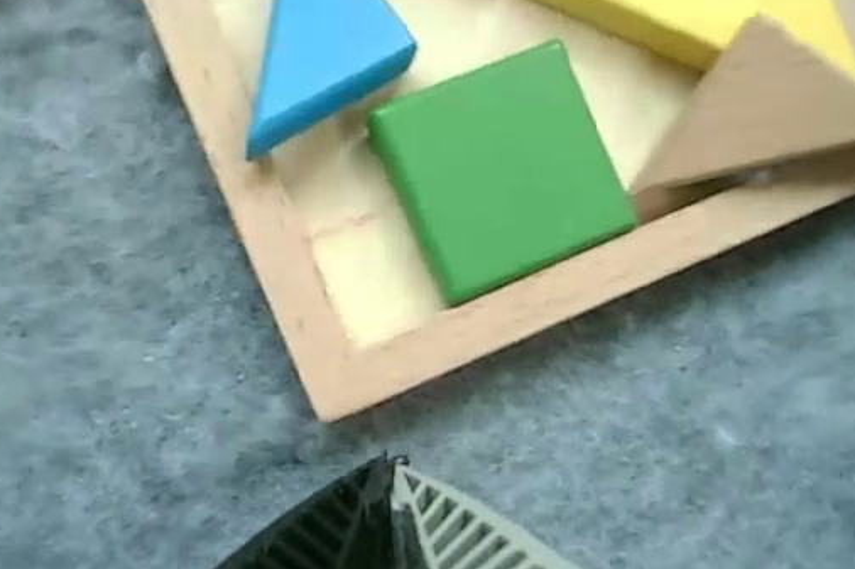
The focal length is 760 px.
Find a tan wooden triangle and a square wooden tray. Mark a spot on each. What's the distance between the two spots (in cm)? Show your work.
Tan wooden triangle: at (769, 105), depth ≈ 12.7 cm
Square wooden tray: at (350, 372), depth ≈ 12.2 cm
Difference in the image plane ≈ 8.2 cm
Depth difference = 12.7 - 12.2 = 0.5 cm
Total distance = √(difference in the image plane² + depth difference²) = √(8.2² + 0.5²) = 8.2 cm
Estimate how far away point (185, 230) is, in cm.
12.9
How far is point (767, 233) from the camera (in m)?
0.138
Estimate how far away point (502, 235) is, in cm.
12.4
